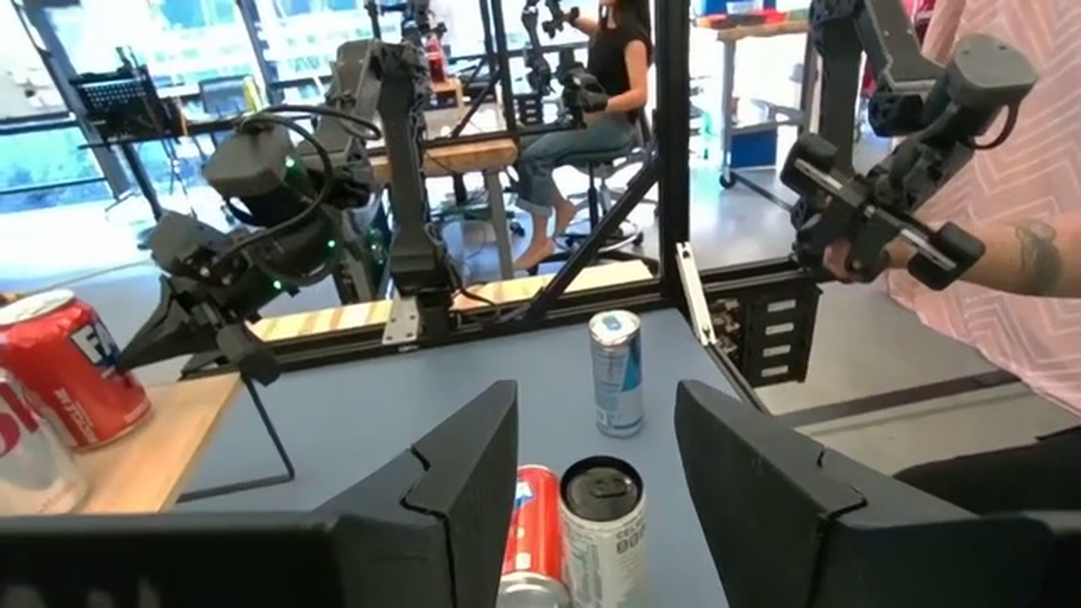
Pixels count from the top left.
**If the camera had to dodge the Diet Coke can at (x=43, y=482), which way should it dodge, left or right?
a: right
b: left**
a: right

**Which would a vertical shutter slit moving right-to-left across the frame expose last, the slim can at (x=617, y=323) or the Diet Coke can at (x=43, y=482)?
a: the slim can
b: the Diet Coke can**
b: the Diet Coke can

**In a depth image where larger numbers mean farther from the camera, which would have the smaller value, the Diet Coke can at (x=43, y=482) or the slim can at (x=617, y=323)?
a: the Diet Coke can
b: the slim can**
a: the Diet Coke can

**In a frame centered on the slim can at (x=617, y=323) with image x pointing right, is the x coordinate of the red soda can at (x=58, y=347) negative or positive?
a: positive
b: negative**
b: negative

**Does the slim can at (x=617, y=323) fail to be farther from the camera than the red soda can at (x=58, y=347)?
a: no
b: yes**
a: no

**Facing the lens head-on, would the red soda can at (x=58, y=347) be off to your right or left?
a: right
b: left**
a: right

